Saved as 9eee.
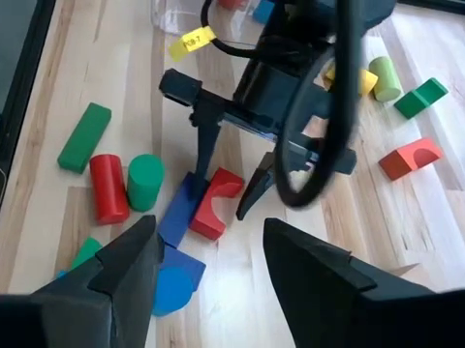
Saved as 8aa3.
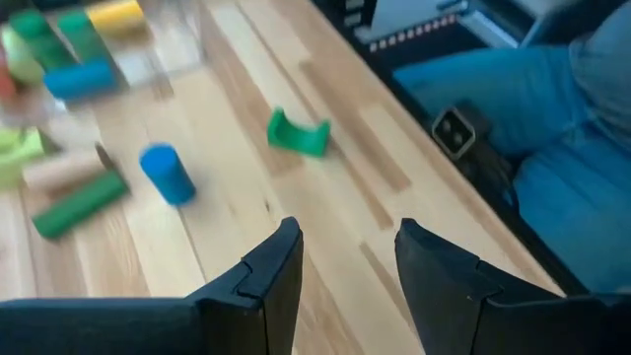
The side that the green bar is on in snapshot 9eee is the left.
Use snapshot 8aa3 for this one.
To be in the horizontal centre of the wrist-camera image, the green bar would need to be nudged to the right.
